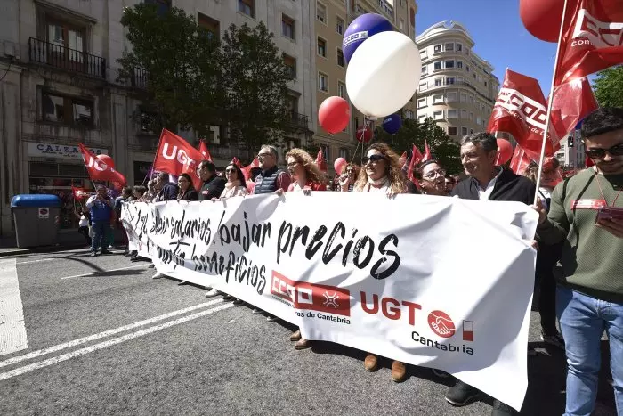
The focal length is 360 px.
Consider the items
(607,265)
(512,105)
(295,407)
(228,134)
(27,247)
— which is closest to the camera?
(607,265)

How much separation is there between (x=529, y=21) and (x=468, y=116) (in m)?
60.5

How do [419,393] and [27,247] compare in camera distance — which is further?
[27,247]

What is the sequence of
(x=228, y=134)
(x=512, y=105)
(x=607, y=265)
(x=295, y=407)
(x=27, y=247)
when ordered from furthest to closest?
(x=228, y=134)
(x=27, y=247)
(x=512, y=105)
(x=295, y=407)
(x=607, y=265)

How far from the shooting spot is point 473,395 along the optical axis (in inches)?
91.4

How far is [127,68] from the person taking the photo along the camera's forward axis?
14.7m

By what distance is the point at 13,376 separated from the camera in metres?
2.67

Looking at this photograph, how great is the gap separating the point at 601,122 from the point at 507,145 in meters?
8.65

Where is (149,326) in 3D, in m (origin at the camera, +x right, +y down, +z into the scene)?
(-1.63, 1.19, 3.60)

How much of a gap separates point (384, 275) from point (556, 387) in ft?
4.53

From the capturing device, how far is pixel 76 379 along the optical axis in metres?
2.60

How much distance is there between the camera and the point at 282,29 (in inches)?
982

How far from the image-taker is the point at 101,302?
4469 mm

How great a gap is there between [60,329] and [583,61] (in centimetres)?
496

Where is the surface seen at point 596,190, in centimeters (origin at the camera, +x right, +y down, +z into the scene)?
(145, -9, 181)

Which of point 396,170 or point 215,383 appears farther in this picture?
point 396,170

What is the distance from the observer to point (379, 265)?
2.71 metres

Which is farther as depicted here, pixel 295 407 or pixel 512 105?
pixel 512 105

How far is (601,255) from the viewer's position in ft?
5.79

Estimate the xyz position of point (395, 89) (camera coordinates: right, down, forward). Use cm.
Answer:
(127, -178, 539)

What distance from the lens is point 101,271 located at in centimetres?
650

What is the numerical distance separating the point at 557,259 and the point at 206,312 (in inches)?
140

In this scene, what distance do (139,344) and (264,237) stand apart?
1480 millimetres
